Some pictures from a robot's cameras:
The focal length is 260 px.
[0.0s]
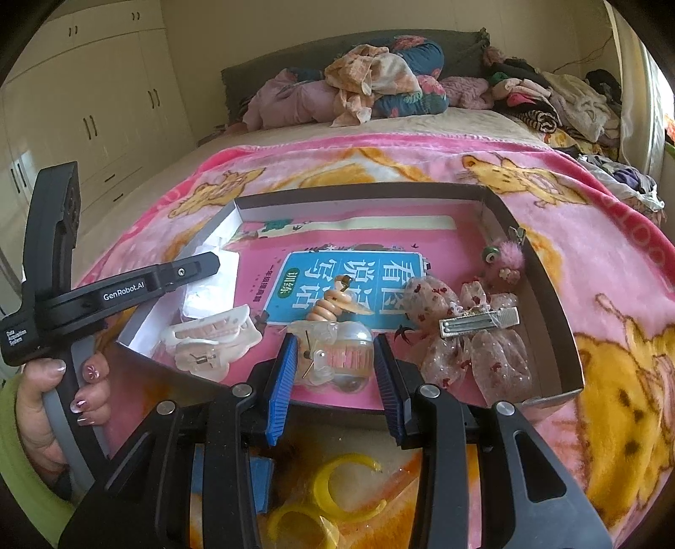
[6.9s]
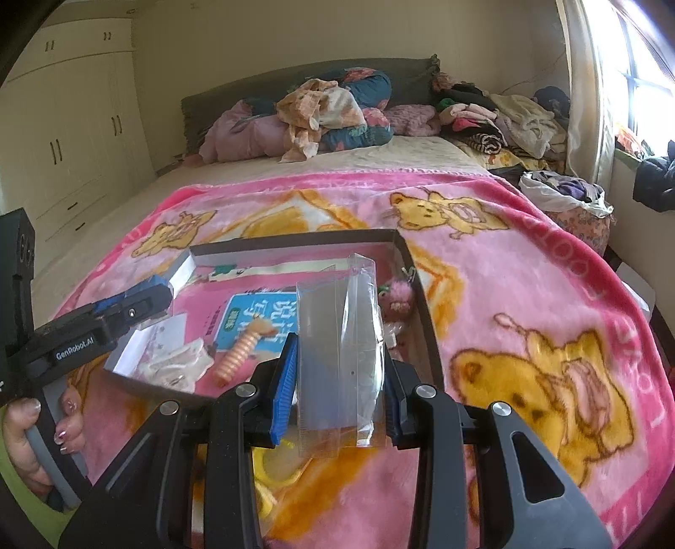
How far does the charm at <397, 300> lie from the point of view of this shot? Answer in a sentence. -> It's about 22.8 cm away.
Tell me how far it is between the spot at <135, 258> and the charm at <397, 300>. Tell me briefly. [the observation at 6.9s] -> Somewhere around 52.4 cm.
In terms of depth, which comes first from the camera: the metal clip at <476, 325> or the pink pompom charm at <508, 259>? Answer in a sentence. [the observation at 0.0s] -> The metal clip is closer.
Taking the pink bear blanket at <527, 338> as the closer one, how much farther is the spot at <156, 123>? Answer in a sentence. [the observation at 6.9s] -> I'd say 166.2 cm.
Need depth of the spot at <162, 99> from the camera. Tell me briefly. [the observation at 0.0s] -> Depth: 172.7 cm.
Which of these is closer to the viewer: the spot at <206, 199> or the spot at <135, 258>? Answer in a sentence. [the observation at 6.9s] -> Pretty sure it's the spot at <135, 258>.
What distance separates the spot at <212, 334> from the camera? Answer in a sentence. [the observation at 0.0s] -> It's about 15.3 cm away.
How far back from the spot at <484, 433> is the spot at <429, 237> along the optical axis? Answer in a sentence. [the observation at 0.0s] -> That's about 17.6 cm.
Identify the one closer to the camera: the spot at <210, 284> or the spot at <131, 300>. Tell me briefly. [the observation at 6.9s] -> The spot at <131, 300>, it seems.
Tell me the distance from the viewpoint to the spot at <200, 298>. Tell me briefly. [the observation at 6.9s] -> Approximately 29.9 cm.
